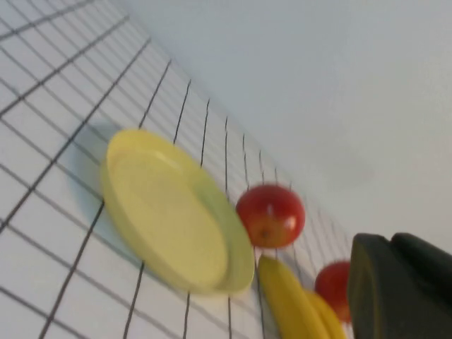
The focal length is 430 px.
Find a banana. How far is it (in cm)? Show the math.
Location: (299, 321)
Edges: (272, 310), (304, 292)
Span in pixels = √((304 - 272)² + (310 - 292)²) = 37 px
True span ≈ 3.6 cm
Distance = focal length · true span / span in pixels = 430 · 3.6 / 37 = 41.8 cm
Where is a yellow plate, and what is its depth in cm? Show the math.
Location: (168, 210)
Edges: (111, 140), (236, 291)
Span in pixels = √((236 - 111)² + (291 - 140)²) = 196 px
True span ≈ 16.7 cm
Distance = focal length · true span / span in pixels = 430 · 16.7 / 196 = 36.6 cm
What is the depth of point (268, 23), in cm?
69.5
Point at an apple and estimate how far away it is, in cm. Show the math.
Location: (270, 211)
Edges: (259, 186), (286, 244)
Span in pixels = √((286 - 259)² + (244 - 186)²) = 64 px
True span ≈ 7.0 cm
Distance = focal length · true span / span in pixels = 430 · 7.0 / 64 = 47.0 cm
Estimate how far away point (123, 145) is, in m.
0.39
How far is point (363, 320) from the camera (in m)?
0.10
